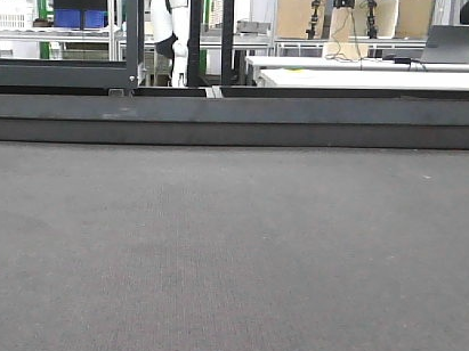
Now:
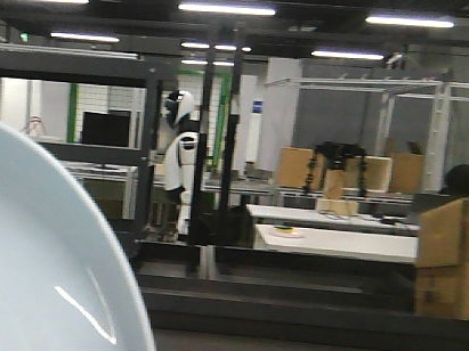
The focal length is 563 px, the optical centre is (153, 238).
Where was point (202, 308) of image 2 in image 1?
[218, 118]
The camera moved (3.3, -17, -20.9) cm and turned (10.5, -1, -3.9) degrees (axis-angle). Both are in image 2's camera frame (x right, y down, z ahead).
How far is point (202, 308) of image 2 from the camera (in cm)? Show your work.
Match in image 1: (218, 118)
Lens distortion: small
Corrected for the turn = (218, 118) rotated by (-10.5, 1, 3.9) degrees = (231, 228)
Shift in y = 228 - 308 = -80 px
Pixels from centre = 228 - 238 = -10 px
Depth = (focal length * move down - pixels from centre * move ahead) / shift = (563 * (-17) - (-10) * (-20.9)) / (-80) = (-9571 - 209) / (-80) = -9780 / (-80) = 122.2 cm
